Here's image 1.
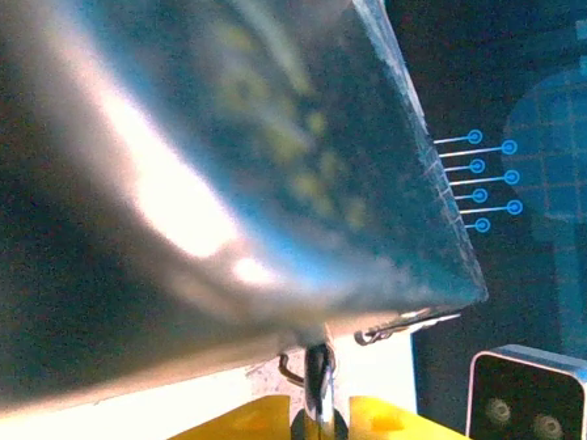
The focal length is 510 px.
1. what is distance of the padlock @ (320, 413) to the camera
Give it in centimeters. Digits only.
7.6
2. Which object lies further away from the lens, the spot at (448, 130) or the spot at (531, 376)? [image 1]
spot at (448, 130)
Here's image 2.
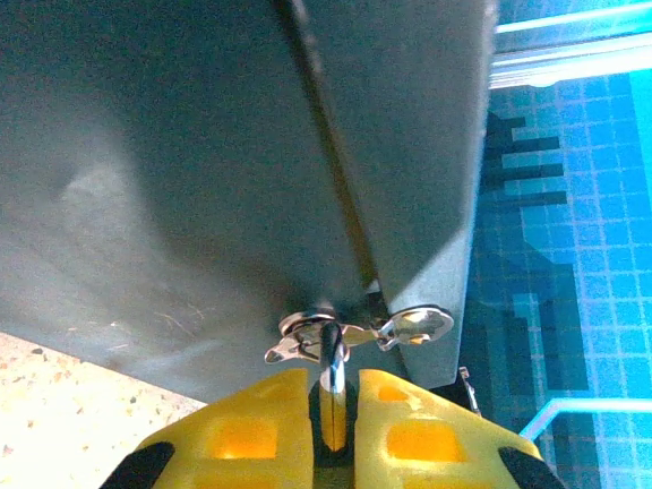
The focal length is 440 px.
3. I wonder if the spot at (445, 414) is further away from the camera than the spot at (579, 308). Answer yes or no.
No.
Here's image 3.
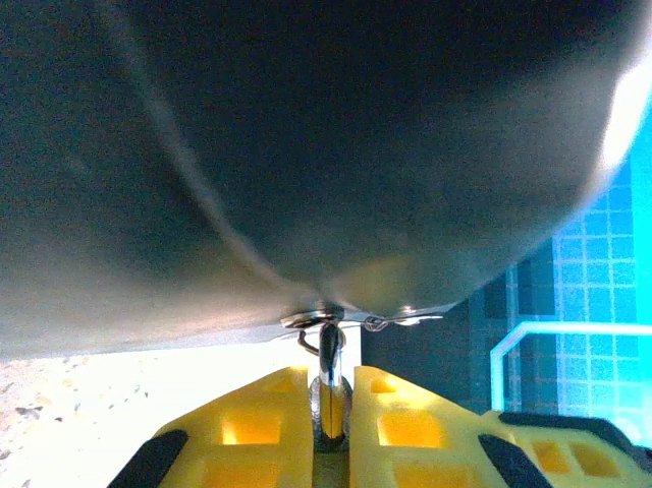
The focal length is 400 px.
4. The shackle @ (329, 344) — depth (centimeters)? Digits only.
8.0
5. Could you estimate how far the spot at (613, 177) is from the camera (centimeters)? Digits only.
59.8
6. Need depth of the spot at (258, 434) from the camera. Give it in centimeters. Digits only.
7.0
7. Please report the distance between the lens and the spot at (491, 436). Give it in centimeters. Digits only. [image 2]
6.5
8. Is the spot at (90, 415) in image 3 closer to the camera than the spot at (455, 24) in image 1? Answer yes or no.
Yes.
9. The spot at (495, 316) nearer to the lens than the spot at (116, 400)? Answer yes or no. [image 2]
No.
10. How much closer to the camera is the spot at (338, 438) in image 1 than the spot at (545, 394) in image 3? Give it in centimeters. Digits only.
52.7
